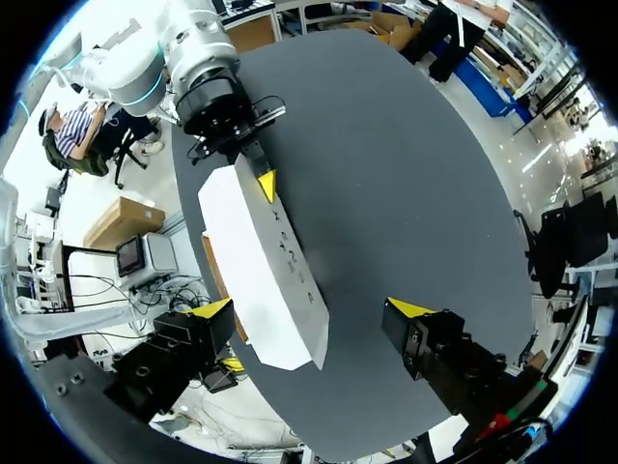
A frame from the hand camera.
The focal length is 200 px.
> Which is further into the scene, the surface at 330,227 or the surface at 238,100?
surface at 330,227
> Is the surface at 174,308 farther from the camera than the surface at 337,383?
yep
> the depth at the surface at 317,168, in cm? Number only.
35.5
